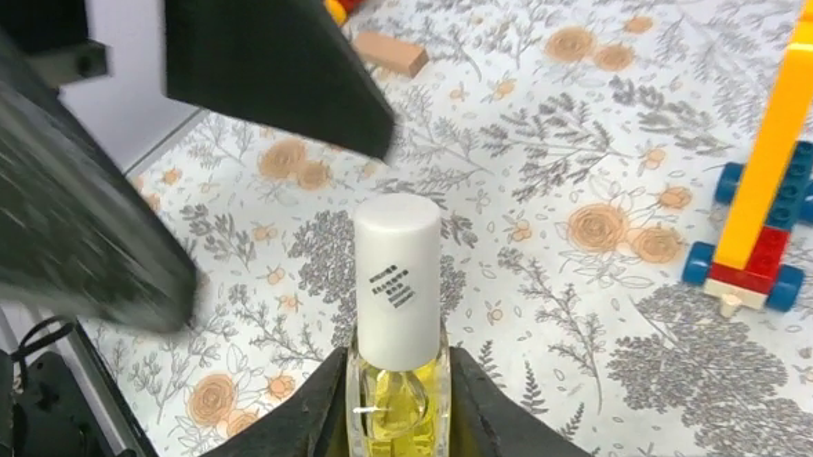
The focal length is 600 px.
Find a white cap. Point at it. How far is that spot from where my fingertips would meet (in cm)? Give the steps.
Where the fingertips would meet: at (399, 362), depth: about 14.9 cm
White cap: at (395, 218), depth: about 10.2 cm
Forward = object depth - fingertip depth = 10.2 - 14.9 = -4.7 cm
Right of the fingertips: about -0.1 cm
Down from the fingertips: about -3.0 cm
Total distance = sqrt(forward^2 + right^2 + down^2) = sqrt((-4.7)^2 + (-0.1)^2 + (-3.0)^2) = 5.6 cm
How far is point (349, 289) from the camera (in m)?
0.450
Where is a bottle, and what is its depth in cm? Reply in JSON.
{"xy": [399, 351], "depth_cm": 11.1}
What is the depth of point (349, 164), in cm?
50.7
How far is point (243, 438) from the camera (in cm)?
9.0
